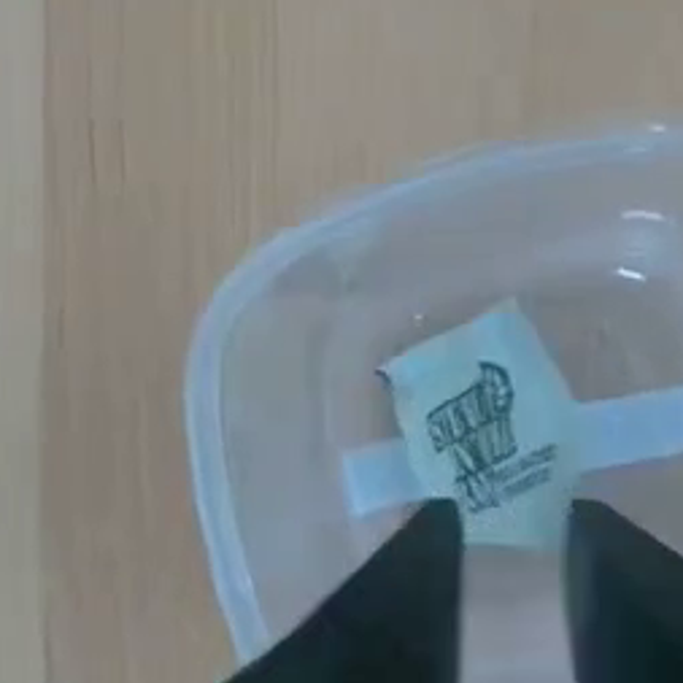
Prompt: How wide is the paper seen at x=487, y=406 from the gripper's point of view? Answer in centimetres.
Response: 3.0 centimetres

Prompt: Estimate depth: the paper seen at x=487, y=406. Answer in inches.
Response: 6.1 inches

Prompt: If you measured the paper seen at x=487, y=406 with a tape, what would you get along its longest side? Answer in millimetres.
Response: 43 millimetres

